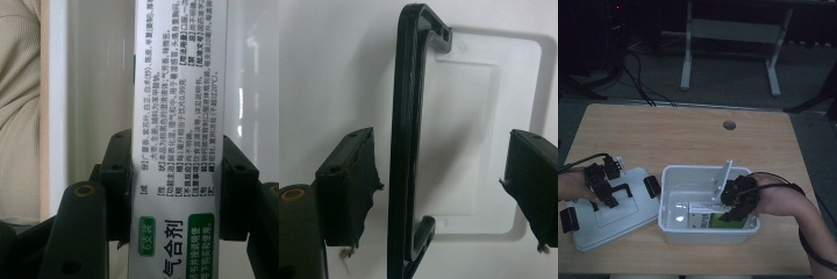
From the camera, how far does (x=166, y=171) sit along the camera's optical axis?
0.257 feet

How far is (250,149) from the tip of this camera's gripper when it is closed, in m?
0.146

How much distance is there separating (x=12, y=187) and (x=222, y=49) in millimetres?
278

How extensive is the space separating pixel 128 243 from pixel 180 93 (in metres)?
0.051

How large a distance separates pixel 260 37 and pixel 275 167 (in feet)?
0.386

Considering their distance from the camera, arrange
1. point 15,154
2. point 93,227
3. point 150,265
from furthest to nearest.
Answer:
point 15,154
point 150,265
point 93,227

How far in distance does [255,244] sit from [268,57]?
20.2 centimetres

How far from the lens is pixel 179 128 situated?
78mm

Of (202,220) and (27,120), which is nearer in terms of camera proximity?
(202,220)

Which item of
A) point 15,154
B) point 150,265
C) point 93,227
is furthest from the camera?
point 15,154

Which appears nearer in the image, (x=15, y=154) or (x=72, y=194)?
(x=72, y=194)

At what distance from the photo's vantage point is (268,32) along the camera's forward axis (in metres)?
0.223

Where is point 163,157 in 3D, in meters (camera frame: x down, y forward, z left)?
(0.006, 0.078, -0.007)

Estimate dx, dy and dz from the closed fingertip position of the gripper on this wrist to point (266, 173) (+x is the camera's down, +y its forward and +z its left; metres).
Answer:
(0.025, 0.114, -0.105)

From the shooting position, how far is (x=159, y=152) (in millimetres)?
78

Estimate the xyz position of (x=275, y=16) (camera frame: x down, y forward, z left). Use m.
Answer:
(-0.110, 0.223, -0.121)

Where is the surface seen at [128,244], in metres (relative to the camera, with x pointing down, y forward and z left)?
(0.034, 0.083, 0.004)

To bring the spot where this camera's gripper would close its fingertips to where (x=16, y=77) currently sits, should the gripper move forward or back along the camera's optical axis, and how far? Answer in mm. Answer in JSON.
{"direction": "forward", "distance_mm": 168}

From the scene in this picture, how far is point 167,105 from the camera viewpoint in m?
0.077

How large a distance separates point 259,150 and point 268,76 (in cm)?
6.7

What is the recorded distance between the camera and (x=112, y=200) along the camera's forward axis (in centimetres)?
7.8

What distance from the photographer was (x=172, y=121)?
0.254 ft

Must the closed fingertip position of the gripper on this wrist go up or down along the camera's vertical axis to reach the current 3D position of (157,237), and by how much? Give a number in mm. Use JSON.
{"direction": "down", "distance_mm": 25}

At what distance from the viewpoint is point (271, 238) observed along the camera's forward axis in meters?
0.061

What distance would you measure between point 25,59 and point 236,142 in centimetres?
23.6

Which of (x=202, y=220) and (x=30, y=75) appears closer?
(x=202, y=220)

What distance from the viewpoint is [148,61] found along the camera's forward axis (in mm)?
77
